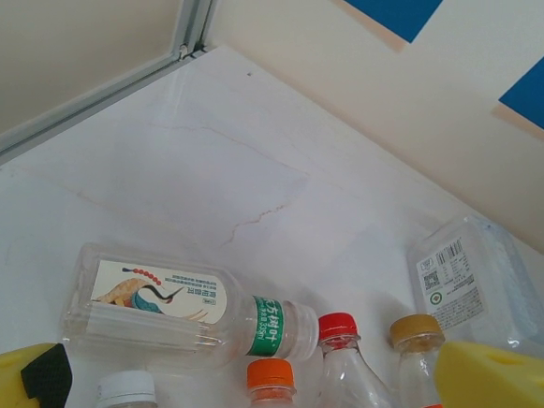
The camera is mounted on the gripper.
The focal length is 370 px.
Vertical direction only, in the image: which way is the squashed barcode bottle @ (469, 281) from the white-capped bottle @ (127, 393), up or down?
up
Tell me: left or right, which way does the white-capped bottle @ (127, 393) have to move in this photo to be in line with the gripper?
right
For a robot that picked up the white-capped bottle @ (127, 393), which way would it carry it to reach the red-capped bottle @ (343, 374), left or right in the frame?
right
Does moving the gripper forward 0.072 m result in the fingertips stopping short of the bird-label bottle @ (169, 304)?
yes
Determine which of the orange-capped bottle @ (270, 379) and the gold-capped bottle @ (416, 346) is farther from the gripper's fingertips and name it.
the gold-capped bottle
